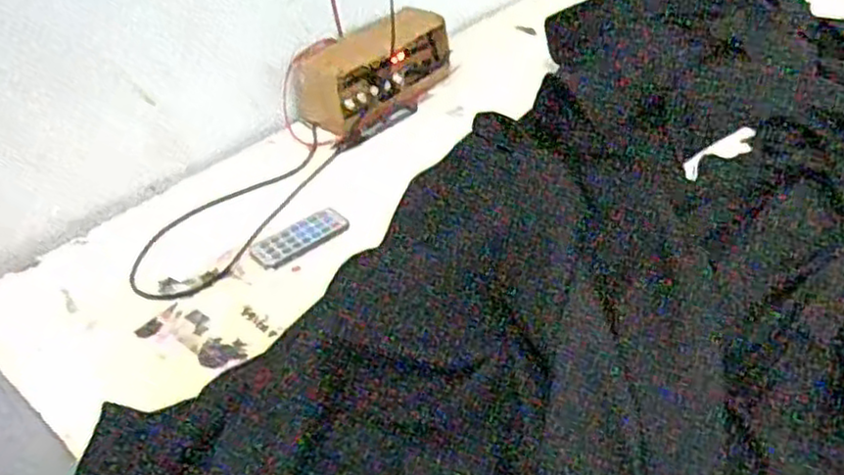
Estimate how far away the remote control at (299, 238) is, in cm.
65.0
